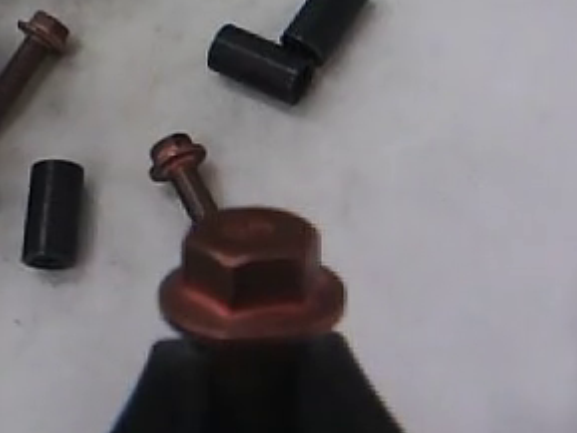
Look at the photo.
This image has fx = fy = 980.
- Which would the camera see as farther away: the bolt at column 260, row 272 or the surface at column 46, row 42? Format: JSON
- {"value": "surface at column 46, row 42"}
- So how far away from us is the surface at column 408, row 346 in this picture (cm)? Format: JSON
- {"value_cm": 30.5}
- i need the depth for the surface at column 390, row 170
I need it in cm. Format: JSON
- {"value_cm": 32.2}
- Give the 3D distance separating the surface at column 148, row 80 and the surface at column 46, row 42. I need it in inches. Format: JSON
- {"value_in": 1.5}
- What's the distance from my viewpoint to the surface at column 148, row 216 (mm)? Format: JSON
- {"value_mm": 327}
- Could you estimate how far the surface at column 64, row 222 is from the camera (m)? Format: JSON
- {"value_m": 0.316}
